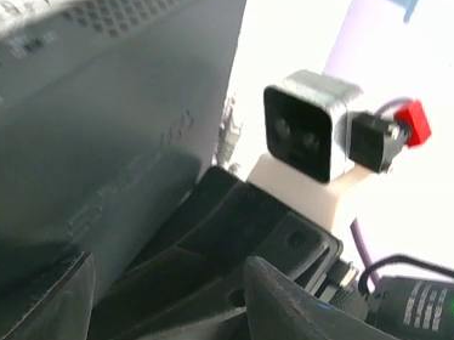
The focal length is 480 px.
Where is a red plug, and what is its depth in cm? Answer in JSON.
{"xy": [410, 114], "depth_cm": 20.1}
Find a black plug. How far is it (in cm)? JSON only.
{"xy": [378, 139], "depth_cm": 19.5}
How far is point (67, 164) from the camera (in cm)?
12.2
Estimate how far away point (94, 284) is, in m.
0.168
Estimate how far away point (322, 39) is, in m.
0.551
